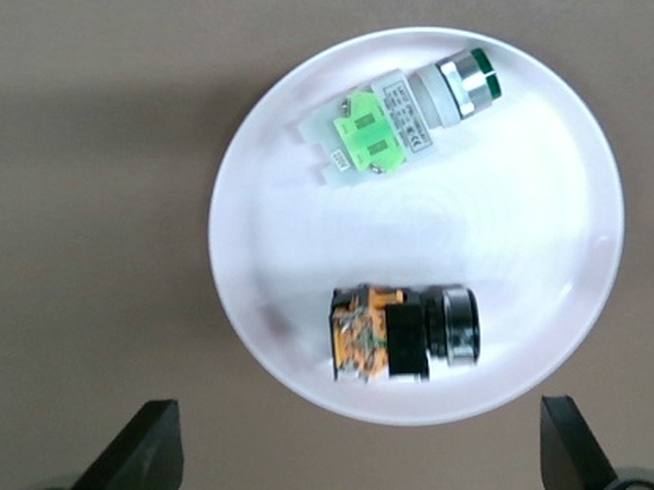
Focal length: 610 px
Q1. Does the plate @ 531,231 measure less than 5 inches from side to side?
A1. No.

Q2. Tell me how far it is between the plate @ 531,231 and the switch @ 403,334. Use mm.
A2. Roughly 79 millimetres.

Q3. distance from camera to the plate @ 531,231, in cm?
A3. Roughly 29.3 centimetres.

